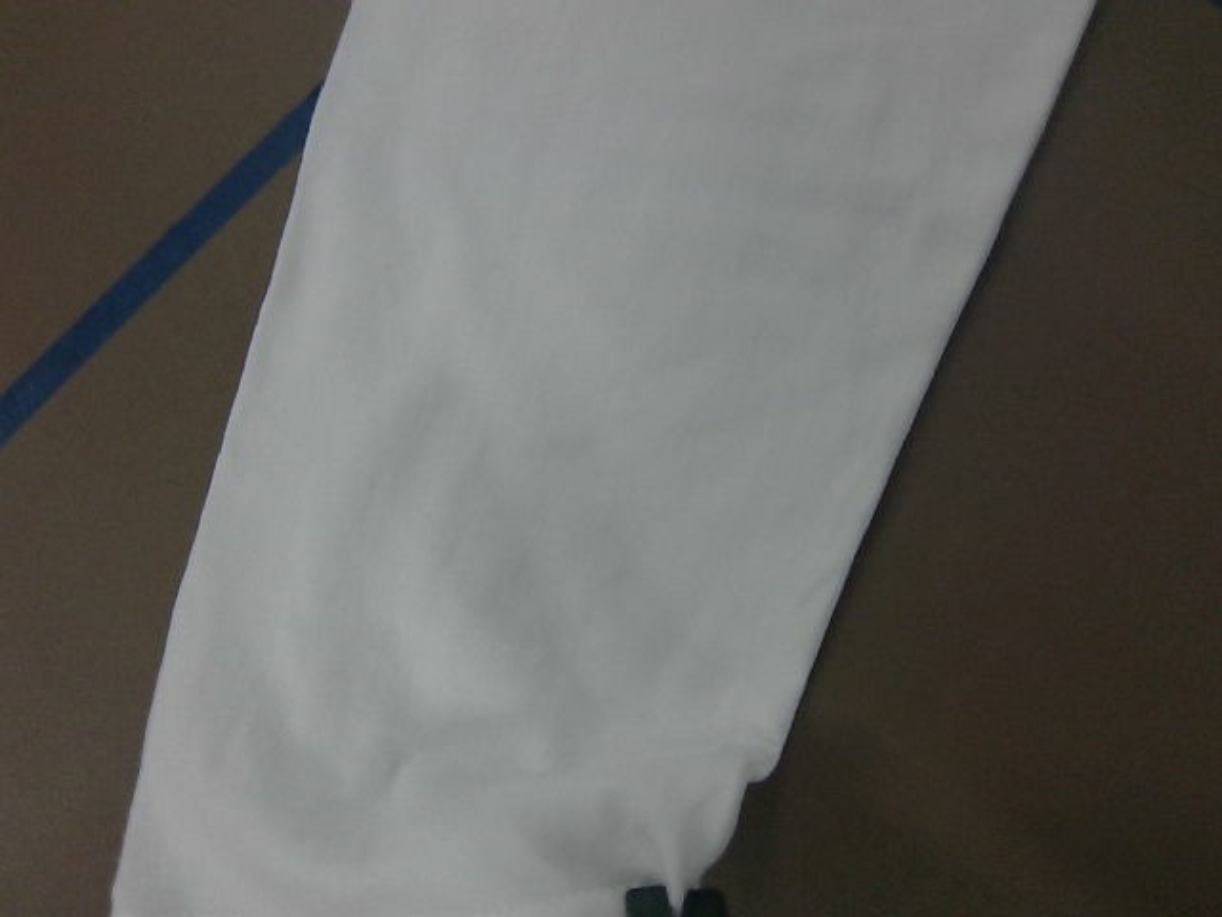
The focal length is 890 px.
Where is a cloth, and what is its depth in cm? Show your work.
Pixel: (631, 262)
Edge pixels: (248, 357), (861, 532)
Apparent size = sqrt((861 - 248)^2 + (532 - 357)^2) = 637 px
Actual size ≈ 14.8 cm
Distance from the camera = focal length * actual size / apparent size = 890 * 14.8 / 637 = 20.7 cm
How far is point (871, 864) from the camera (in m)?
0.18
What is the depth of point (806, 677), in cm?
18.6
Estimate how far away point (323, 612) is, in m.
0.20
